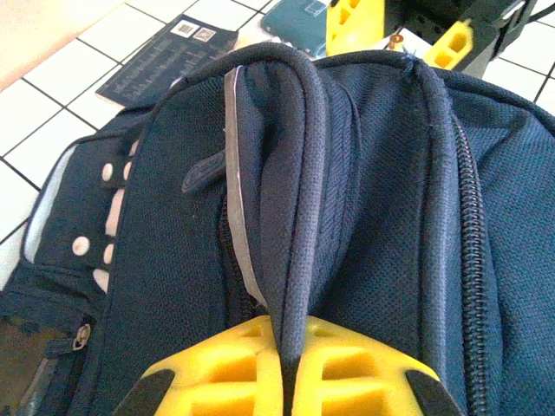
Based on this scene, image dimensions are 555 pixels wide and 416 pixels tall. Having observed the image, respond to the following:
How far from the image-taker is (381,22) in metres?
0.26

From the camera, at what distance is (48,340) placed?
0.27 m

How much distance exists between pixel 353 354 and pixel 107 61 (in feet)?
1.81

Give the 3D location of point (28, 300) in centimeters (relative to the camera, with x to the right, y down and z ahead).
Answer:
(-21.1, 7.7, 28.9)

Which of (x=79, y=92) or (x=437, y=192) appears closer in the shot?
(x=437, y=192)

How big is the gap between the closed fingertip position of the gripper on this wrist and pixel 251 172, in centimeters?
4.6

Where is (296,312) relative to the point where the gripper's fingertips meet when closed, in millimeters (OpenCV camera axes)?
(3, -13, -22)

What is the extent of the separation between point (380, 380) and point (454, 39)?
21.7 cm

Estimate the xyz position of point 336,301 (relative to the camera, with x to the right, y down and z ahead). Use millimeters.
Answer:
(16, 24, 92)

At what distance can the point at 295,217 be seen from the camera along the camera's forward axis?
7.9 centimetres

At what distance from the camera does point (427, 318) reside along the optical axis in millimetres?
77

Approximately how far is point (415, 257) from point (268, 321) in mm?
40

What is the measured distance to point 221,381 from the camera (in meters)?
0.07

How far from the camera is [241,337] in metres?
0.08

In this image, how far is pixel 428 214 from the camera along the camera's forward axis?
8.9 centimetres

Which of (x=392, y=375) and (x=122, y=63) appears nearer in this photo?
(x=392, y=375)

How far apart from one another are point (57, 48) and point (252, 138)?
1.854 feet

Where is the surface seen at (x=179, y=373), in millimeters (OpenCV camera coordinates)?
(-18, 30, 63)

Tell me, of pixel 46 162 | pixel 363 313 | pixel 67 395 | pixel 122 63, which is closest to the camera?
pixel 363 313

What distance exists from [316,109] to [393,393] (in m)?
0.06

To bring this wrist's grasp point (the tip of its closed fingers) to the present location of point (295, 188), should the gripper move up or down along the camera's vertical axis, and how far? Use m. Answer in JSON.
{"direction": "up", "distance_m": 0.039}

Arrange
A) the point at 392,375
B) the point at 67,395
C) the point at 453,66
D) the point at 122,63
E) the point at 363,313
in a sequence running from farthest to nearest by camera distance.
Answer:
1. the point at 122,63
2. the point at 67,395
3. the point at 453,66
4. the point at 363,313
5. the point at 392,375

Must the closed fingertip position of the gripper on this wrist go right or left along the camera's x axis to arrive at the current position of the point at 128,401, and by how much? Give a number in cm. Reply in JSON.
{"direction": "left", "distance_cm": 2.5}

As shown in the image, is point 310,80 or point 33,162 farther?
point 33,162

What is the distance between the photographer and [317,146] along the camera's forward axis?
82 millimetres

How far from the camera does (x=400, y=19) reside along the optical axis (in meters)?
0.27
